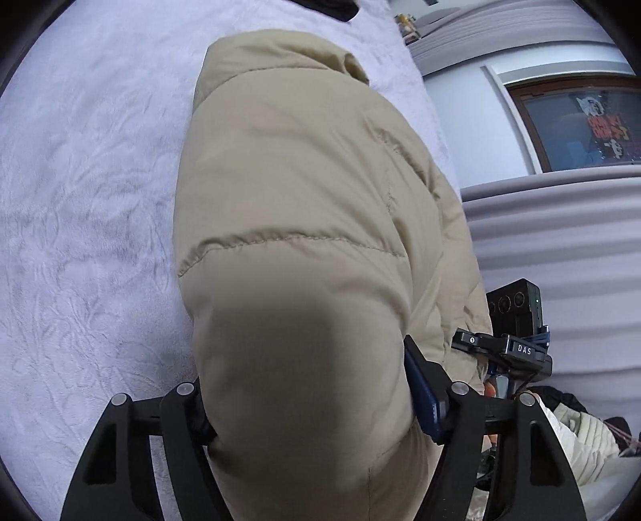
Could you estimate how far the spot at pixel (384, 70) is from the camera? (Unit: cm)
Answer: The estimated depth of the spot at pixel (384, 70) from the camera is 41.2 cm.
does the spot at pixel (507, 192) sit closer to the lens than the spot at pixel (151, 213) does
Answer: no
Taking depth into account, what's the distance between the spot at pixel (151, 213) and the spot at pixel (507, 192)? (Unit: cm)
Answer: The straight-line distance between the spot at pixel (151, 213) and the spot at pixel (507, 192) is 103.6 cm.
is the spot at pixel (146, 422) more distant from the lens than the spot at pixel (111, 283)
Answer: no
